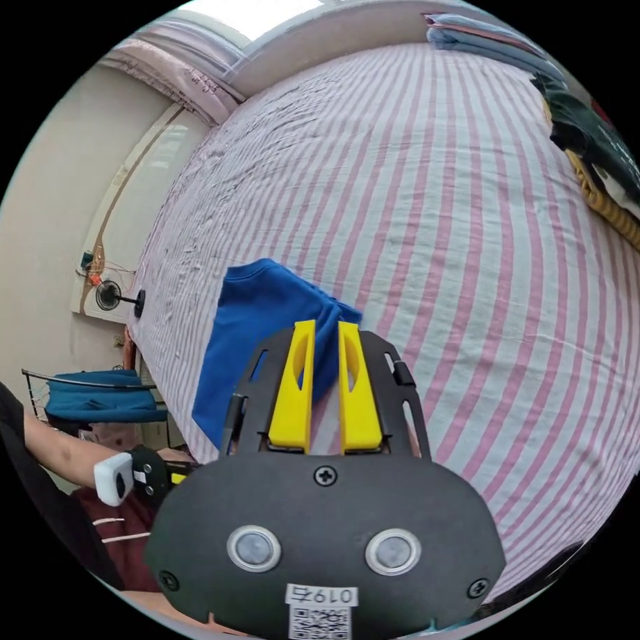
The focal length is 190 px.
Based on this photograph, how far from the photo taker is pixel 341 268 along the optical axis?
26.4cm

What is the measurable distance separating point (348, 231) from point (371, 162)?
151 mm

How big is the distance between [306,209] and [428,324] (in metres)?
0.281

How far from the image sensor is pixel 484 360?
0.155 m

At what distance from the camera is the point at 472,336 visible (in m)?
0.166

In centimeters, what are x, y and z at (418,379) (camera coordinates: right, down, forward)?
(10.7, 6.4, 18.9)

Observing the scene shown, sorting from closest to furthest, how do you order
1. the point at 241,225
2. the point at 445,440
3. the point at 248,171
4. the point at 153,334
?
1. the point at 445,440
2. the point at 241,225
3. the point at 248,171
4. the point at 153,334

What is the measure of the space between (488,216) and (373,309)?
0.196 metres

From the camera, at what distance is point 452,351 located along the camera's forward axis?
0.175m

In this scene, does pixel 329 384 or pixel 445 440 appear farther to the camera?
pixel 329 384

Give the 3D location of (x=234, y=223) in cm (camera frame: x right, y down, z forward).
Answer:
(-22.7, -25.4, 45.6)

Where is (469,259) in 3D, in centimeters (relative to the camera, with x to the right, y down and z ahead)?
(16.9, -7.0, 17.7)

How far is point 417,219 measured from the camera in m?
0.217

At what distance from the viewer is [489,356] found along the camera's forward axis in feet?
0.501

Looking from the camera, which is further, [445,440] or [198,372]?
[198,372]

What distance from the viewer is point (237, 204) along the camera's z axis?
480 millimetres

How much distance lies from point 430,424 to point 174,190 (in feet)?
6.601

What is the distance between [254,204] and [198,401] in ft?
1.602

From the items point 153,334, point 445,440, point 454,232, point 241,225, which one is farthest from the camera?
point 153,334

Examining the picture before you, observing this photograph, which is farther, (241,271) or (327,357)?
(241,271)

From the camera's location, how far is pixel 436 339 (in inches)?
7.36

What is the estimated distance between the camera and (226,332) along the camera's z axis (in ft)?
1.139

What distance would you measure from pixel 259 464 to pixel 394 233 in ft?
0.879
